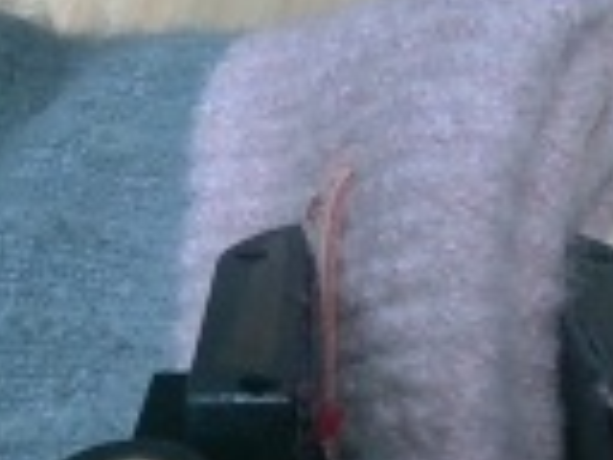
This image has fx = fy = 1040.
Work out how far the point at x=280, y=433 is from the camera's viewpoint. In metres, please. A rough figure will do.
0.07 metres
How far into the scene is the point at x=533, y=141, counting from the camera? In metres, please. A rough figure will do.
0.10 metres
Could you work out the distance between the point at x=375, y=155 and the point at x=117, y=141? In metres, please. A rough figure will do.
0.05 metres
Tell me the distance between the point at x=323, y=318 and the point at x=280, y=433. In metres, please. A rough figure will do.
0.02 metres
Is the point at x=117, y=141 at a shallower depth than the point at x=375, y=155?
No
I need to know: is the point at x=323, y=318 over 0.22 metres from the camera?
No
I'd like the distance from the camera to the point at x=586, y=443. In metres, please. A rough figure will do.
0.08 metres
What distance separates the point at x=318, y=241 from the camera? In metres, please. A rough figure will do.
0.10 metres
